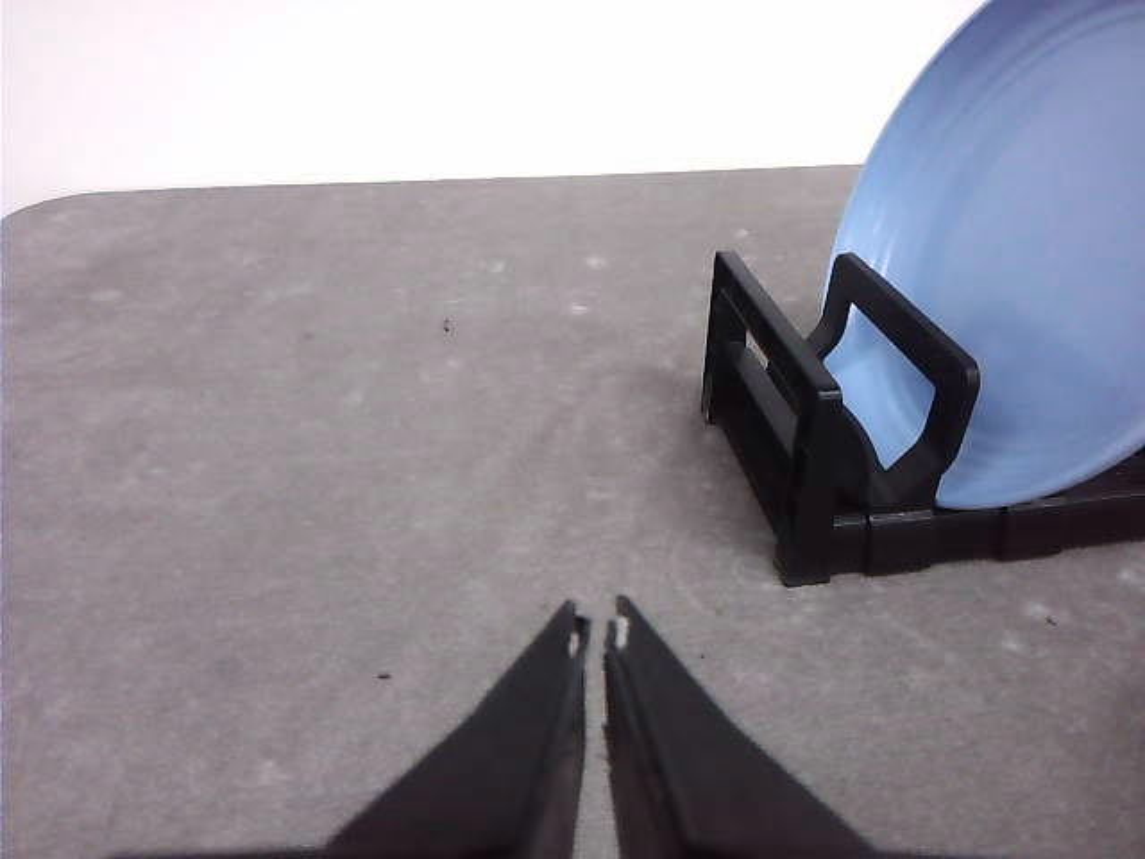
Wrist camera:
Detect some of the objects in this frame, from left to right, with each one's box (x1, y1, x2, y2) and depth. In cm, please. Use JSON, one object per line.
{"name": "black dish rack", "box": [701, 252, 1145, 585], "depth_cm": 26.9}
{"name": "light blue plate", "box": [827, 0, 1145, 508], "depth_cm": 32.1}

